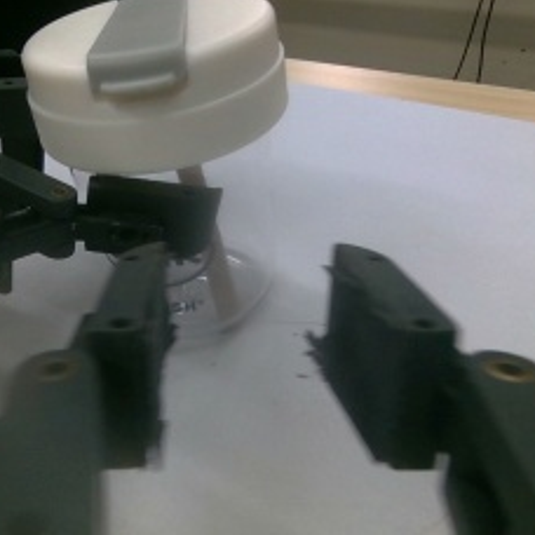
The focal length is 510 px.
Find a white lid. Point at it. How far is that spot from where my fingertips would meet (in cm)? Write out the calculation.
Where the fingertips would meet: at (243, 282), depth ~ 11.2 cm
White lid: at (153, 127), depth ~ 13.4 cm
Ahead = object depth - fingertip depth = 13.4 - 11.2 = 2.2 cm
Right of the fingertips ~ -2.2 cm
Down from the fingertips ~ -3.9 cm
Straight-line distance = sqrt(ahead**2 + right**2 + down**2) = sqrt(2.2**2 + (-2.2)**2 + (-3.9)**2) = 5.0 cm
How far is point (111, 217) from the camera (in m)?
0.143
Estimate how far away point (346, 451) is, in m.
0.163
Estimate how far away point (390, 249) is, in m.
0.235
